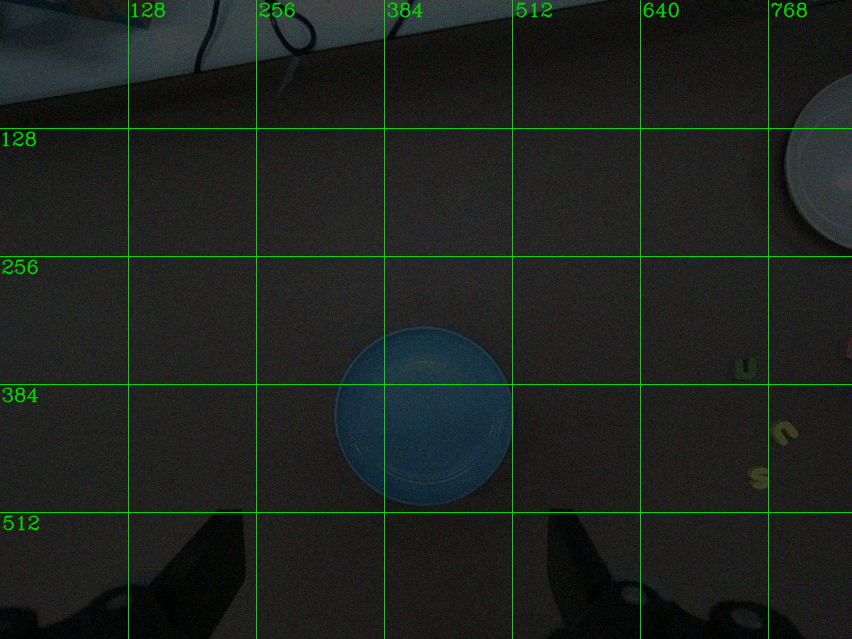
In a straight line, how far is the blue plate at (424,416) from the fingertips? 0.421 meters.
